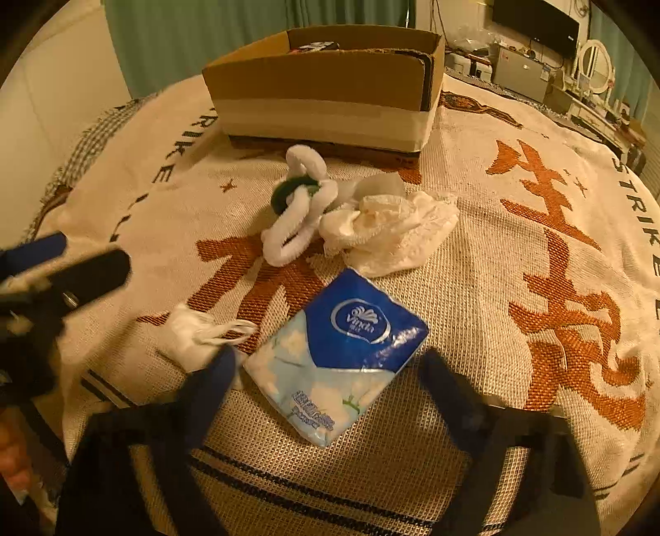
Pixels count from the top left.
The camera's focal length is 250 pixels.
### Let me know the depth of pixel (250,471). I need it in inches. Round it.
Roughly 4 in.

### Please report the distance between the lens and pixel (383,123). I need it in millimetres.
Its depth is about 175 mm.

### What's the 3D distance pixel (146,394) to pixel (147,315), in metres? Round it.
That's roughly 0.06 m.

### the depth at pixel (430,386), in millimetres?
I'd say 96 mm.

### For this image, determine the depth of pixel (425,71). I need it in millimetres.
I'd estimate 124 mm.

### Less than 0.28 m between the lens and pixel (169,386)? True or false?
True.

